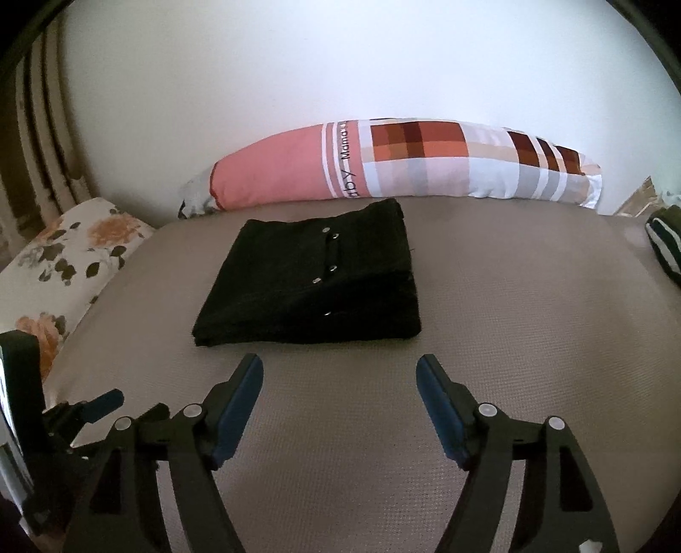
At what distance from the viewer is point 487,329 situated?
0.762 ft

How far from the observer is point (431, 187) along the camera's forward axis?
0.439 m

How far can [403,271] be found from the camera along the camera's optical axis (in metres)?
0.246

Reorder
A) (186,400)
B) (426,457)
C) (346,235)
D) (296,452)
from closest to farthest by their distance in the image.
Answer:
1. (426,457)
2. (296,452)
3. (186,400)
4. (346,235)

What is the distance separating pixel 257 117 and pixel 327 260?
43.2 cm

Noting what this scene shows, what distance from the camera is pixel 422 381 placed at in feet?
0.339

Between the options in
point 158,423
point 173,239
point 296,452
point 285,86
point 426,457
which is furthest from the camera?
point 173,239

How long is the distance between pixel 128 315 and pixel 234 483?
1.179 feet

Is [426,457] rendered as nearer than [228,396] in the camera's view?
No

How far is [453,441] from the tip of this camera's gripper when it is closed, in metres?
0.071

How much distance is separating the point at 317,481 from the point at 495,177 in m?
0.515

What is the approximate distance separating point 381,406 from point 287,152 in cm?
48.3

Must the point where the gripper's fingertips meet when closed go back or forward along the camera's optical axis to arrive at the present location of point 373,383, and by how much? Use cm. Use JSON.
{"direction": "forward", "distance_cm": 8.7}

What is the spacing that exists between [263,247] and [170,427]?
0.321m

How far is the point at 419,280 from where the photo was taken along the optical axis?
303 millimetres

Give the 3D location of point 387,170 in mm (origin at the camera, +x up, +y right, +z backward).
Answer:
(210, 86, -428)

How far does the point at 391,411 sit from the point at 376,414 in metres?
0.013

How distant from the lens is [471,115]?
393 millimetres

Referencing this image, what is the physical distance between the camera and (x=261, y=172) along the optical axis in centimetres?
50.1

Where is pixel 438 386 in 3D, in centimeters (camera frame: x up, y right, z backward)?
(-3.6, 3.7, -8.9)

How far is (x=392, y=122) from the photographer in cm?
40.9

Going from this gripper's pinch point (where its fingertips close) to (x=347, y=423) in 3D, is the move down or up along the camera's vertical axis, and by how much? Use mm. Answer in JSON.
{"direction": "down", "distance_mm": 70}

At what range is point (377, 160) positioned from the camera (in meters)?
0.421

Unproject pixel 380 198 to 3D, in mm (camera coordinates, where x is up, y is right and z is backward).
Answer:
(175, 79, -482)

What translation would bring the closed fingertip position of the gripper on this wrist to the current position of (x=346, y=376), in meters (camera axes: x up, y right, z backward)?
(-0.041, 0.005, -0.098)

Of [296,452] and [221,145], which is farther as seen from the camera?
[221,145]

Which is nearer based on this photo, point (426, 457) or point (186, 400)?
point (426, 457)
